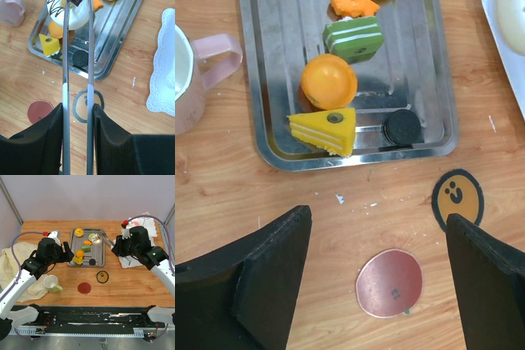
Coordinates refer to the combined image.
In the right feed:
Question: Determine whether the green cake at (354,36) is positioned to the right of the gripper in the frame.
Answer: No.

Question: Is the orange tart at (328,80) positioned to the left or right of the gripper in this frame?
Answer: Left.

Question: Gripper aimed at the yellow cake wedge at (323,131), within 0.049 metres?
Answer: No.

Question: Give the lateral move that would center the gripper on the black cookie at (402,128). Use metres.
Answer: Right by 0.025 metres.

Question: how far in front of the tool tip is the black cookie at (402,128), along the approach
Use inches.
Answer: 8.6 inches.

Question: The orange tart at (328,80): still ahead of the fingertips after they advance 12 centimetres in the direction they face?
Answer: Yes.

